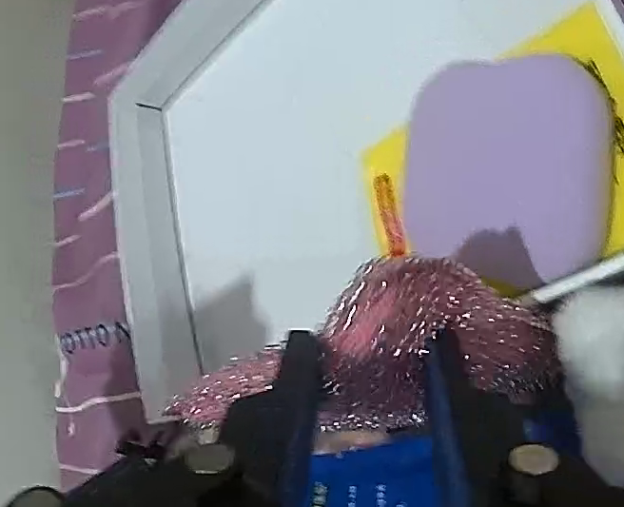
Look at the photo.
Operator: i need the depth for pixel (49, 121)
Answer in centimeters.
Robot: 59.9
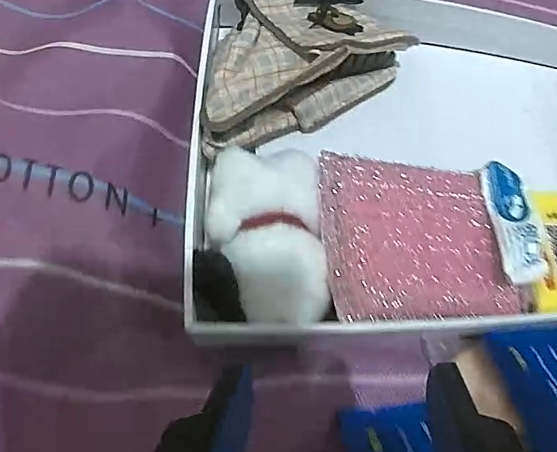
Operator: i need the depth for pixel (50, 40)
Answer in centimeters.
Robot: 23.5
